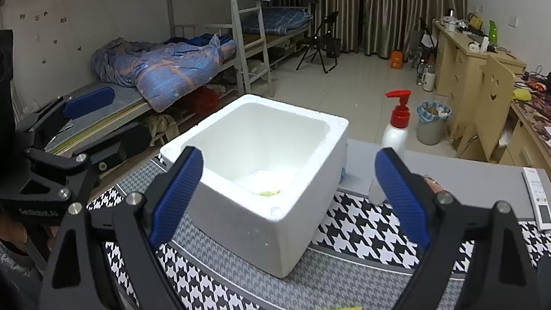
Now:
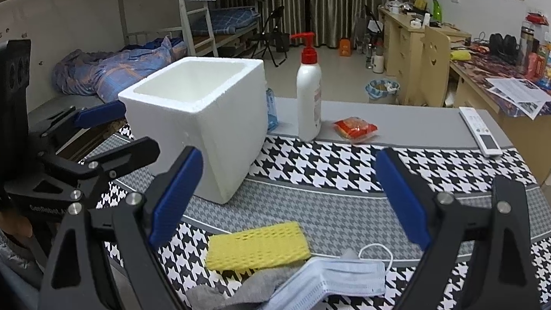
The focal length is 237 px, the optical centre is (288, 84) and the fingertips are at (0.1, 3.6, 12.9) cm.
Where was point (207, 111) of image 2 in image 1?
[289, 215]
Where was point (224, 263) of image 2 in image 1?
out of view
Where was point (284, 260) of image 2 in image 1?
out of view
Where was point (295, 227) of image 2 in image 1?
out of view
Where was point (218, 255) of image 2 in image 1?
out of view
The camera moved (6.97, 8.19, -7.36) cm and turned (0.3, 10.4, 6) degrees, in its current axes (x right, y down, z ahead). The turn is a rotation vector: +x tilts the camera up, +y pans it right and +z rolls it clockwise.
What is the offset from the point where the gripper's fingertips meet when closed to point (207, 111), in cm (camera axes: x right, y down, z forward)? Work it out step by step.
Match in image 1: (289, 215)
Lens distortion: too large to triangulate
Depth by eye ≈ 25.0 cm
Right of the camera ≈ -9.0 cm
Down from the camera ≈ 3.0 cm
From the fingertips = (right, down, depth) − fingertips = (-9.0, 3.0, 25.0) − (0.1, 3.6, 12.9) = (-9.1, -0.6, 12.1) cm
Between the fingers? no
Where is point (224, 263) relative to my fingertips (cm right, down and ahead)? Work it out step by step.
Match in image 1: out of view, so can't triangulate
Depth by eye ≈ 18.8 cm
Right of the camera ≈ -6.6 cm
Down from the camera ≈ 18.6 cm
From the fingertips = (right, down, depth) − fingertips = (-6.6, 18.6, 18.8) − (0.1, 3.6, 12.9) = (-6.7, 15.0, 5.9) cm
Between the fingers? no
